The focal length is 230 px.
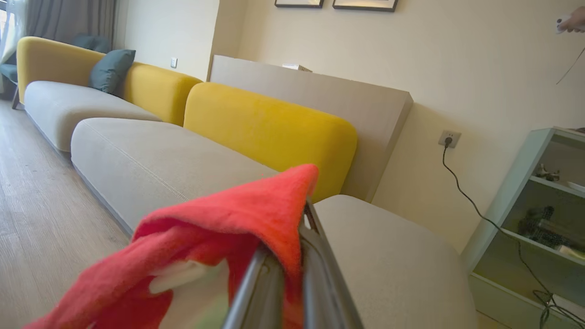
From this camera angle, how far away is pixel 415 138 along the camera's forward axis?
1279 mm

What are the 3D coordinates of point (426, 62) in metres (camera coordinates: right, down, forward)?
(0.760, -0.570, 1.256)

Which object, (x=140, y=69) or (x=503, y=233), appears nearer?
(x=503, y=233)

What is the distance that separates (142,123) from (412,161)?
1479 mm

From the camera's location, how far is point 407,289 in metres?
0.431

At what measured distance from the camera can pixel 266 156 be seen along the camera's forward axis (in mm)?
1116

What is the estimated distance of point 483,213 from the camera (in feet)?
3.738

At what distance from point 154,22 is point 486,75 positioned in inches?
107.49

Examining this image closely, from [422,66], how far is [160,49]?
7.467ft

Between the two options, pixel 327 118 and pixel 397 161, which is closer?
pixel 327 118

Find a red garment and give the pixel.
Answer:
(219, 224)

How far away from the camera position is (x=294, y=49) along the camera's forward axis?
170.0 centimetres

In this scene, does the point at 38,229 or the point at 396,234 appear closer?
the point at 396,234

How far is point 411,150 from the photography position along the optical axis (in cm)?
129.2

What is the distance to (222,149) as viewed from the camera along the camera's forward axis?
3.421 ft

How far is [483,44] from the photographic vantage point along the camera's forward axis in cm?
110.4

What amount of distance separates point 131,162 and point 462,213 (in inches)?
60.23

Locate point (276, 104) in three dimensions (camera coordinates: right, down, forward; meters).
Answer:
(-0.075, -0.286, 1.097)
